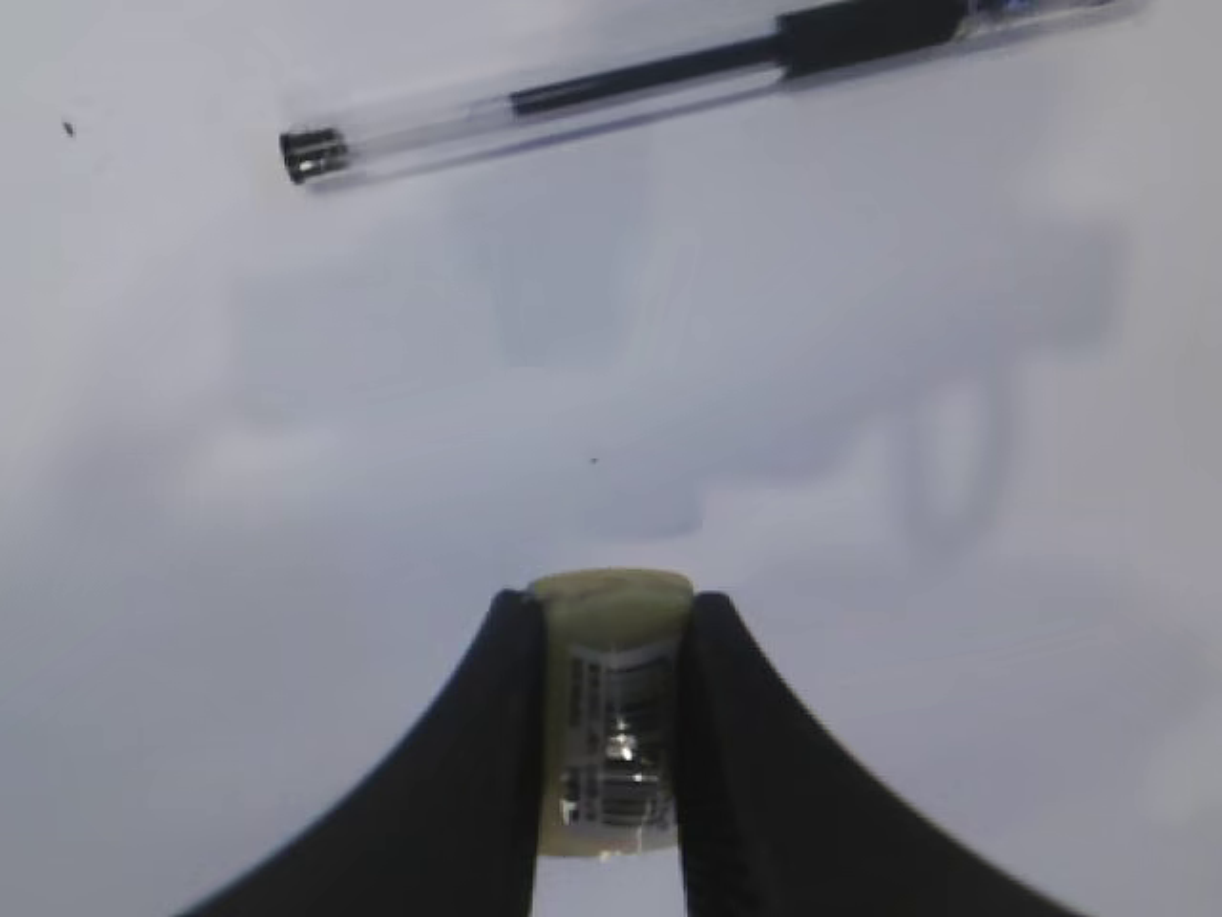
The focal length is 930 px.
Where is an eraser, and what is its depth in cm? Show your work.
Pixel: (606, 734)
Endpoints: (611, 570), (621, 854)
Size in the image = √((621 - 611)² + (854 - 570)²) = 284 px
Actual size ≈ 3.2 cm
Depth = focal length · actual size / size in the image = 930 · 3.2 / 284 = 10.5 cm
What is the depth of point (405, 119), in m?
0.16
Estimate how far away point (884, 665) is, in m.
0.20
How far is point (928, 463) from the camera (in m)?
0.19
